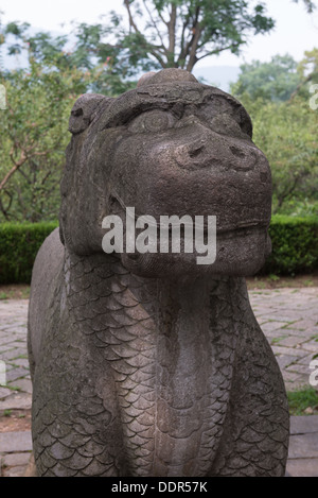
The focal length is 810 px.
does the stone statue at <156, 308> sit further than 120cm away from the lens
yep
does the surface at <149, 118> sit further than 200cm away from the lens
yep
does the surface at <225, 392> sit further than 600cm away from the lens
nope
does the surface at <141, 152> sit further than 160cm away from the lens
yep
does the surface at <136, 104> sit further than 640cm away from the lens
nope
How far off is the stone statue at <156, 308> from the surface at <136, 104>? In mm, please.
Looks like 691mm.
